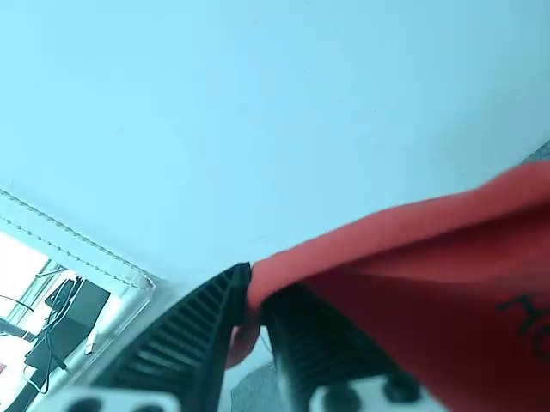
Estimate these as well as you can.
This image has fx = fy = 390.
> Need to know the nearer one: the spot at pixel (502, 99) or the spot at pixel (383, 384). Answer in a sentence.
That's the spot at pixel (383, 384).
> From the camera, how far is the spot at pixel (249, 390)? Tell me briefly.
About 690 mm.
> Please identify which of the spot at pixel (351, 45) and the spot at pixel (198, 252) is nearest the camera. Tell me briefly.
Should be the spot at pixel (351, 45).
